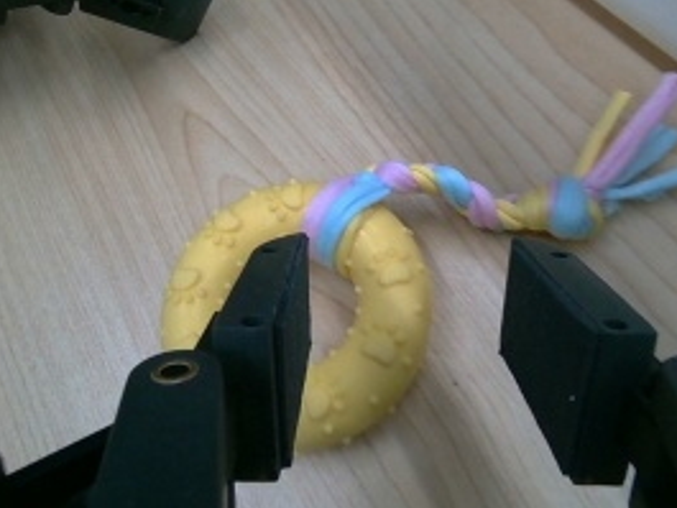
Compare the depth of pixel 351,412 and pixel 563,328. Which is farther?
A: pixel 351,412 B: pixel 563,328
A
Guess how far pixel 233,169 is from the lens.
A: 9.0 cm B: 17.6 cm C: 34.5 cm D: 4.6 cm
B
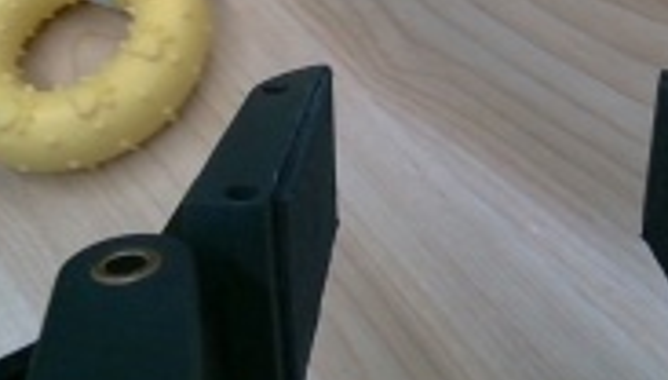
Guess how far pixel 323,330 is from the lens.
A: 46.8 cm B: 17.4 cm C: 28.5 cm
B
